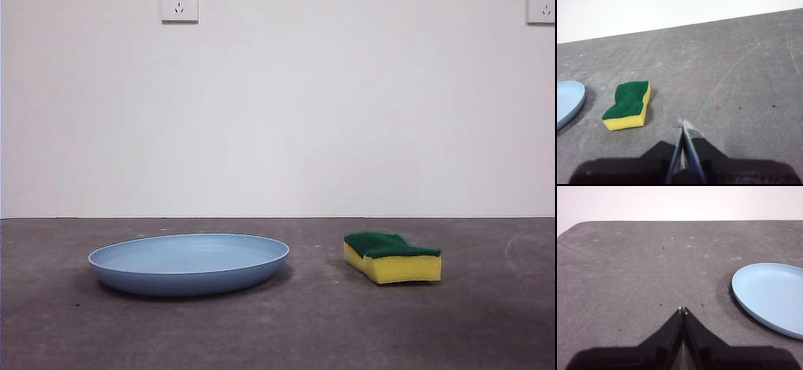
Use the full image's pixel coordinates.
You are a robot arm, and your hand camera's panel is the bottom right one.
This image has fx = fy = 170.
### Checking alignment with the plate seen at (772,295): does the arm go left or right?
Right

